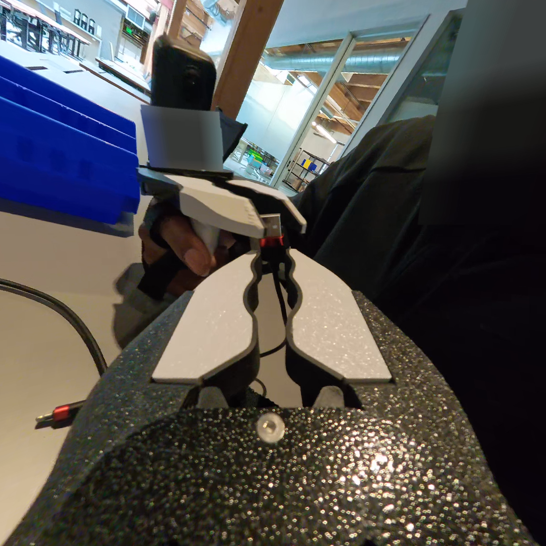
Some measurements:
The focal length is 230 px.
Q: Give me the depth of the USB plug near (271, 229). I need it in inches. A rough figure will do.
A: 5 in
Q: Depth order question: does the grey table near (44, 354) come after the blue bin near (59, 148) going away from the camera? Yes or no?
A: no
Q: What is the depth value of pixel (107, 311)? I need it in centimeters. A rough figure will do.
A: 20 cm
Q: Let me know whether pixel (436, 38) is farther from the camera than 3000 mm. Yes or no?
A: no
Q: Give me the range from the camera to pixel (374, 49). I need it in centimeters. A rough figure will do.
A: 266 cm
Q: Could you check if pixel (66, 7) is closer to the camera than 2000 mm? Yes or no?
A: no
